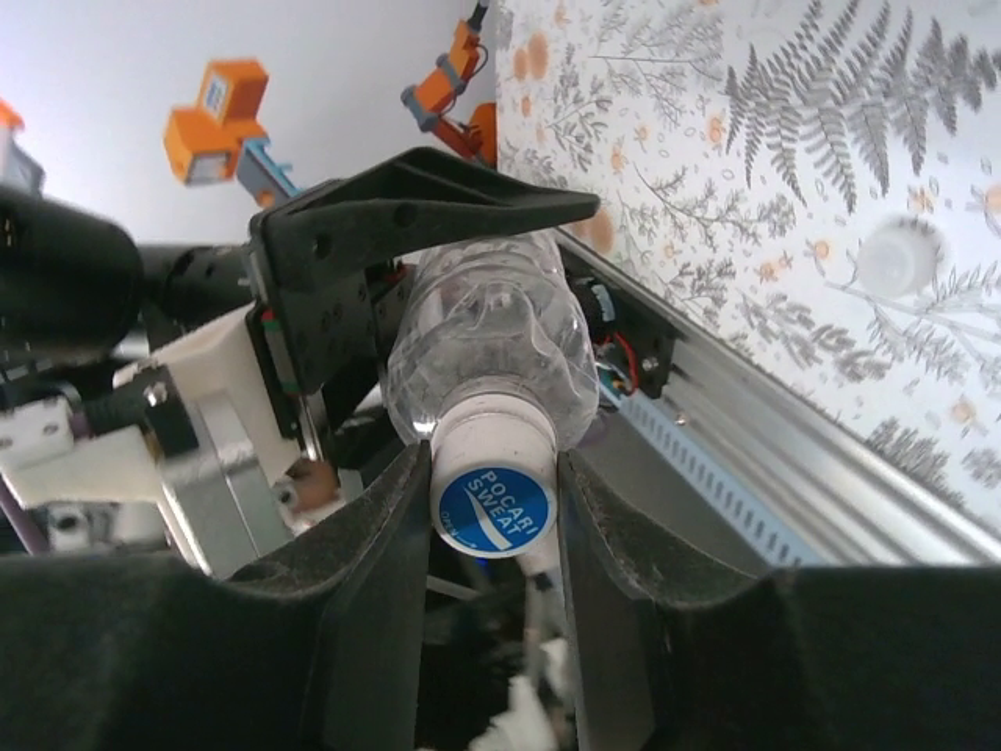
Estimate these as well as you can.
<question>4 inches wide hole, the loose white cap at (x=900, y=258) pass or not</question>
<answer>Yes.</answer>
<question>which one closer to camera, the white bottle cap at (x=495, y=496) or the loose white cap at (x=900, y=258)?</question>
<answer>The white bottle cap.</answer>
